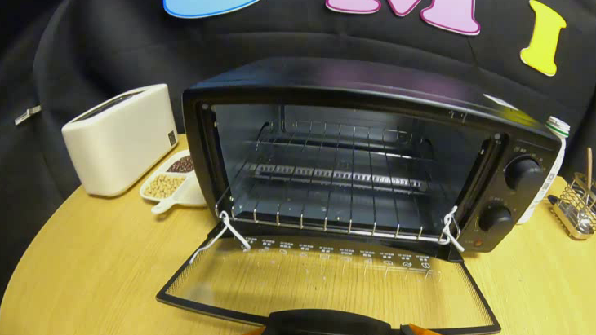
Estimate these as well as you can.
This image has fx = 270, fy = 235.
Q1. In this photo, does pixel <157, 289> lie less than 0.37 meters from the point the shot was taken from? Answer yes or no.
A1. yes

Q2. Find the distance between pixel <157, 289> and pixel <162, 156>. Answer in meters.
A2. Looks like 0.31 meters.

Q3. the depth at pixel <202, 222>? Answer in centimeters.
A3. Somewhere near 34 centimeters.

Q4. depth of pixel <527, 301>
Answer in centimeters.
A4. I'd estimate 19 centimeters.

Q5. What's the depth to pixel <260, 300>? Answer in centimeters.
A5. 24 centimeters or so.

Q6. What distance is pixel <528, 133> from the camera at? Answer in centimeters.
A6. Close to 17 centimeters.

